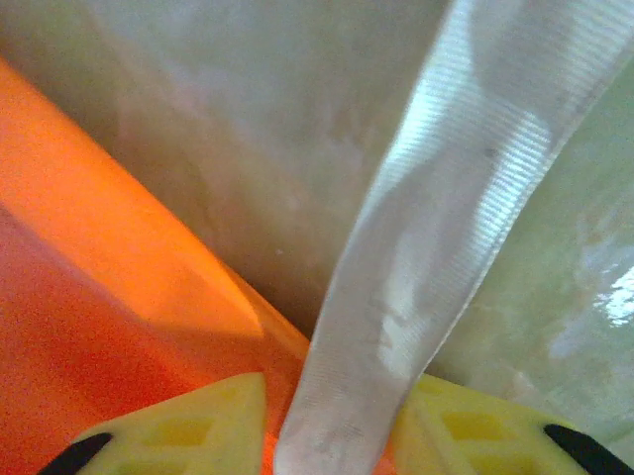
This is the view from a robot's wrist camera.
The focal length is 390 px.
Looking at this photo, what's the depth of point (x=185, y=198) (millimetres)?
The camera is 111 mm from point (x=185, y=198).
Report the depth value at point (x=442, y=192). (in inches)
Depth: 2.8 in.
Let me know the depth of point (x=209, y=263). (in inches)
Estimated at 3.6 in.
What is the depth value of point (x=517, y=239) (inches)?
3.0 in, roughly.
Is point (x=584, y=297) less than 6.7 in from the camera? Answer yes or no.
yes
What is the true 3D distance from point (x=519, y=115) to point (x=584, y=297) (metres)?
Just about 0.041 m.
